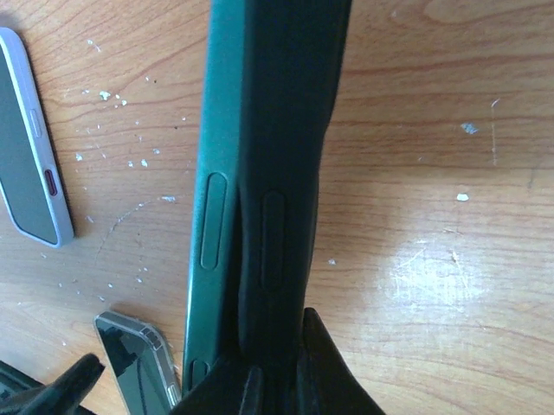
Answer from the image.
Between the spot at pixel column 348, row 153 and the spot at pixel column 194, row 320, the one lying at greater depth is the spot at pixel column 348, row 153.
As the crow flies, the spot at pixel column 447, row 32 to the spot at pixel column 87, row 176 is 21.9 cm.
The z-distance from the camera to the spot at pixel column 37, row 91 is 21.9 cm.
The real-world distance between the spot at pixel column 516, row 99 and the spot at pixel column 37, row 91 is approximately 26.1 cm.
